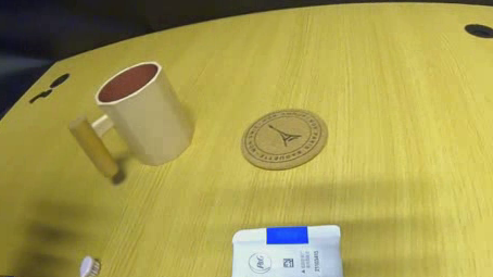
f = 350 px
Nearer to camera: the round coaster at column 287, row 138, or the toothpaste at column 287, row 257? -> The closer one is the toothpaste.
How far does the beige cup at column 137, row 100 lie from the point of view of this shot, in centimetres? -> Roughly 30.5 cm.
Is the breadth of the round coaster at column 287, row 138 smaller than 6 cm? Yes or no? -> No.
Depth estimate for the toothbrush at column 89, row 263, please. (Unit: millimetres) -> About 278 mm from the camera.
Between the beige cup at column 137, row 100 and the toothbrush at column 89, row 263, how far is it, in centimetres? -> The distance is about 18.0 cm.
